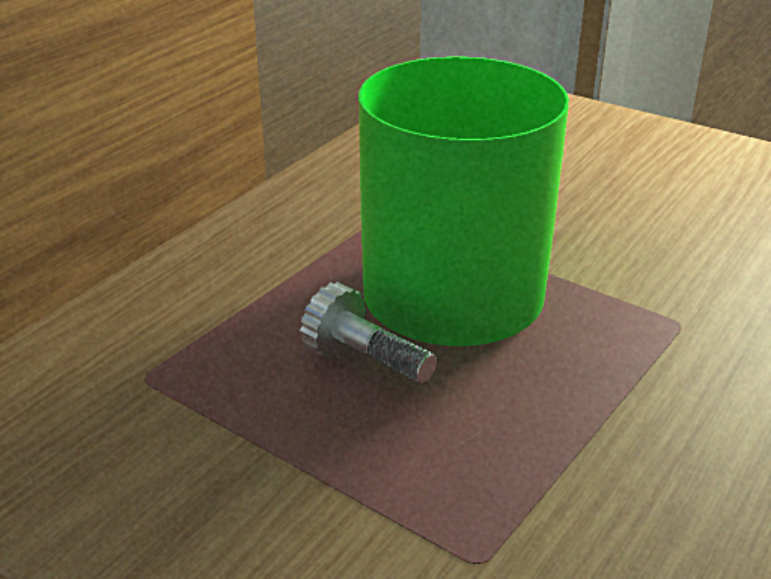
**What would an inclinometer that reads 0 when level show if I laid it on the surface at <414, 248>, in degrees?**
89°

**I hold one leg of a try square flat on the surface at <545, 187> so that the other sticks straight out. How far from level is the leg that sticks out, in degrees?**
1°

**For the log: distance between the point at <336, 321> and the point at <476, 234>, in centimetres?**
10.5 centimeters

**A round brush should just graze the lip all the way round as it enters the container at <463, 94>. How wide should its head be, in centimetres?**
12.9 centimeters

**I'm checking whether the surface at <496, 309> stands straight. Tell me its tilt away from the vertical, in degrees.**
1°

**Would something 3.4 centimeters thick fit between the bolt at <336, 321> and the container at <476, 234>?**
No

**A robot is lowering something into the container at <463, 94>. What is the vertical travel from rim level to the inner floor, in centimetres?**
14.9 centimeters

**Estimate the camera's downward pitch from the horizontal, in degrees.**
34°

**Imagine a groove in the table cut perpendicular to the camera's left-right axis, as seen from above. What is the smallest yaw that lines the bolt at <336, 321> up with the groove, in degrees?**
50°

